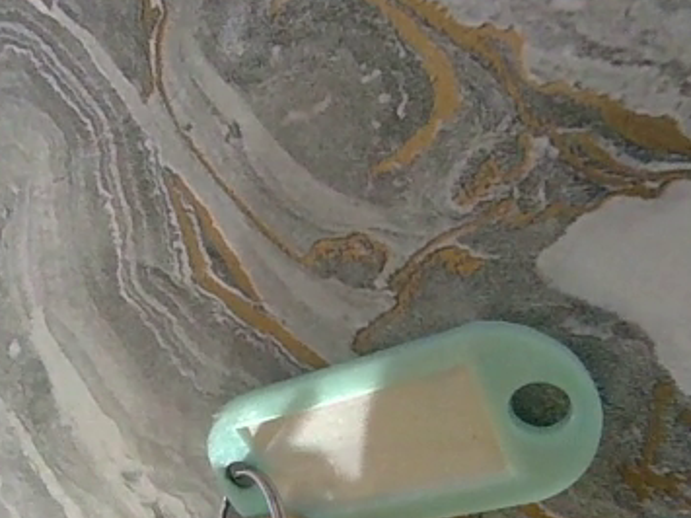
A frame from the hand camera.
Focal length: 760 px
The camera sees pixel (380, 158) at a depth of 9.2 cm.
From the viewpoint of this photo, pixel (47, 147) is 10.8 cm away.
The distance between the lens and pixel (674, 281) is 8.3 cm.
Pixel (174, 302) lies at roughly 10.3 cm from the camera.
Relative to the camera, pixel (88, 34) sits at a depth of 10.4 cm.
